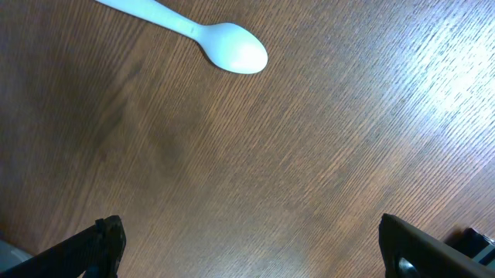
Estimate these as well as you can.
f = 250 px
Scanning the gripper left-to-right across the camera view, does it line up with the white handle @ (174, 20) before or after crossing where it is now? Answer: before
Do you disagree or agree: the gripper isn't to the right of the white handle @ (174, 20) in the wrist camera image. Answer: disagree
